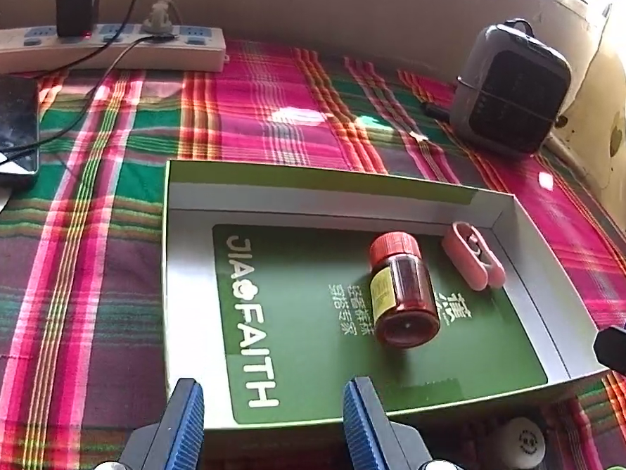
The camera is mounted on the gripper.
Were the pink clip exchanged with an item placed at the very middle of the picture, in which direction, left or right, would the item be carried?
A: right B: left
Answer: A
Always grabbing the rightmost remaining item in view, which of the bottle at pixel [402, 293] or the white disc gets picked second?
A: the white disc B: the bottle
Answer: B
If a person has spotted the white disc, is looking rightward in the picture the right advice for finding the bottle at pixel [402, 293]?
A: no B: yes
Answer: A
